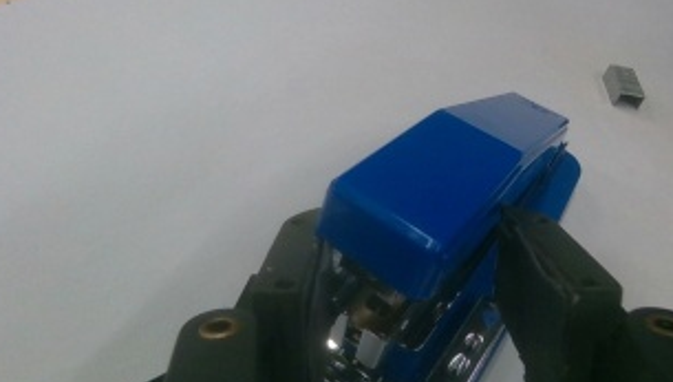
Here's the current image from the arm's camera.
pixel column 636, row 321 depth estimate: 2.5 inches
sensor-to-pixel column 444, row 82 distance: 8.8 inches
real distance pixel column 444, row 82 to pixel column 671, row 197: 4.3 inches
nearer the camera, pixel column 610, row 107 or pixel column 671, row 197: Pixel column 671, row 197
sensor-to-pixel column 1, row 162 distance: 6.6 inches
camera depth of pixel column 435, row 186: 3.1 inches
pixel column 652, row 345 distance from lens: 2.3 inches
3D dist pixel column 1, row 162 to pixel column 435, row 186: 6.1 inches
